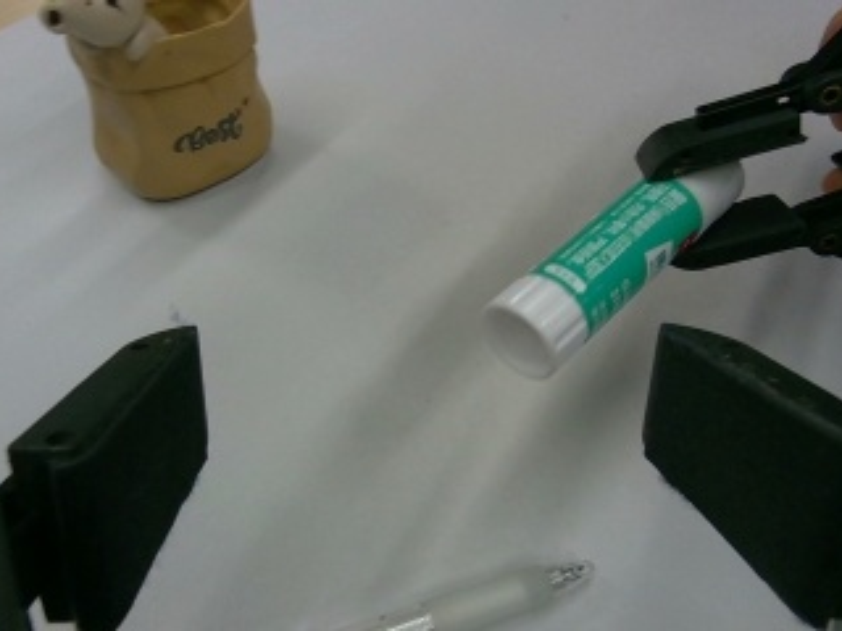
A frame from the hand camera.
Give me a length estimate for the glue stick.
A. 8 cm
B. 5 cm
A. 8 cm
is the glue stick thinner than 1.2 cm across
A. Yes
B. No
B. No
